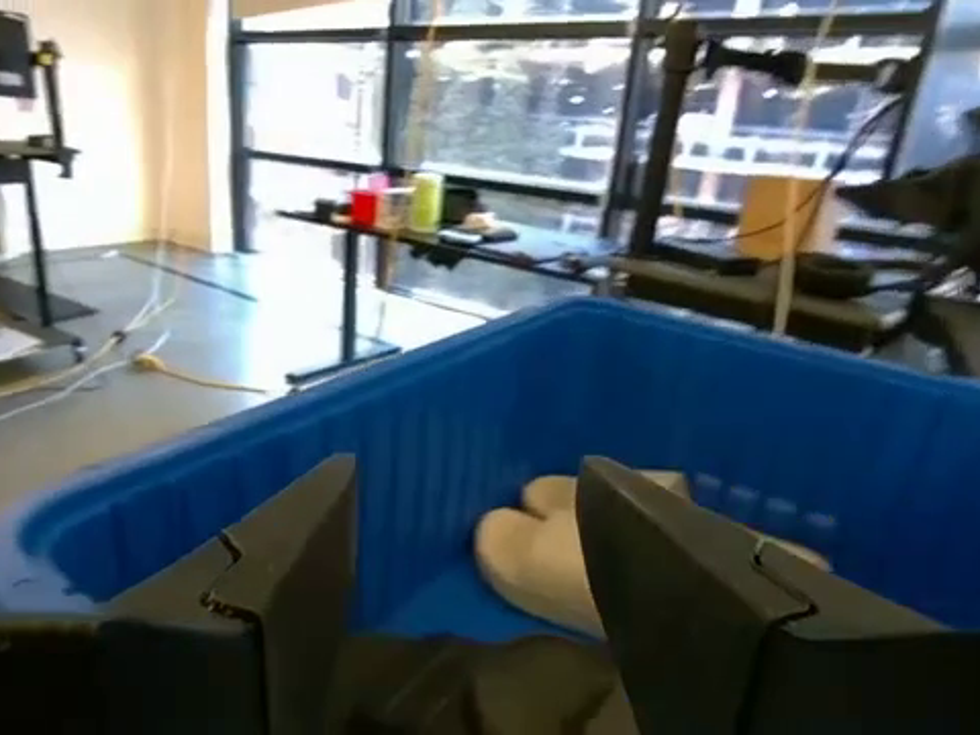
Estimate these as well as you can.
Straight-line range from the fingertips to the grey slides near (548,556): 43.0 centimetres.
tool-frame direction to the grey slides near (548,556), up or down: Down.
